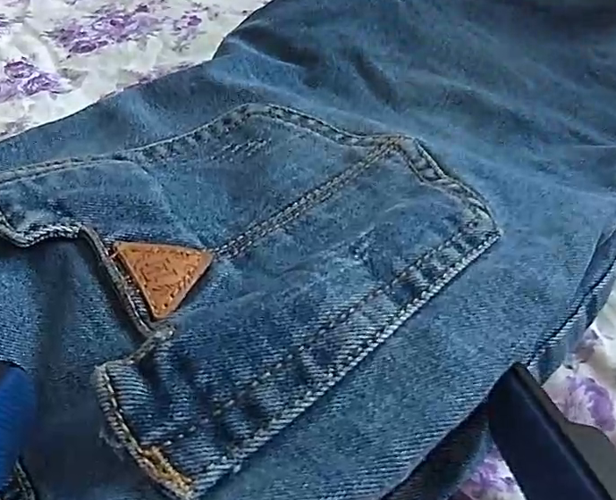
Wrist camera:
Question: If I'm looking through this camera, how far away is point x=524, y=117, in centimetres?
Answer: Around 19.5 centimetres.

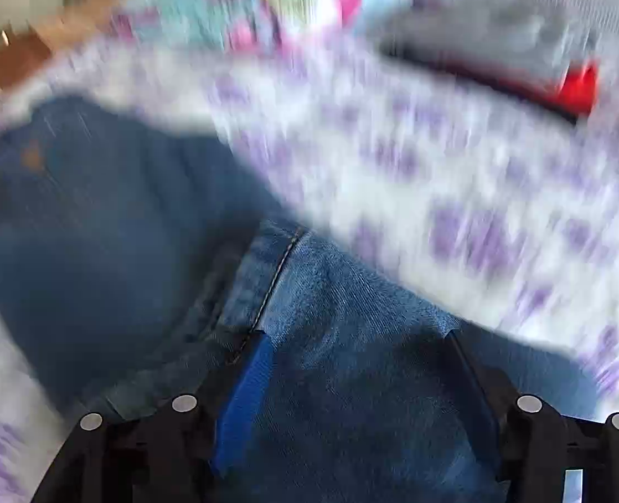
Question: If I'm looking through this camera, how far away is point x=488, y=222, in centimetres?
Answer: Around 20.6 centimetres.

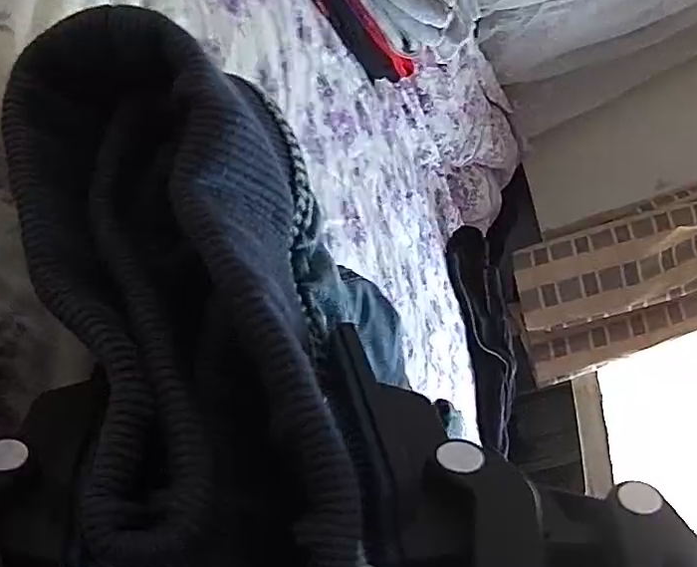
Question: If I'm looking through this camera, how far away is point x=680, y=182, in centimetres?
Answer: Around 123.4 centimetres.

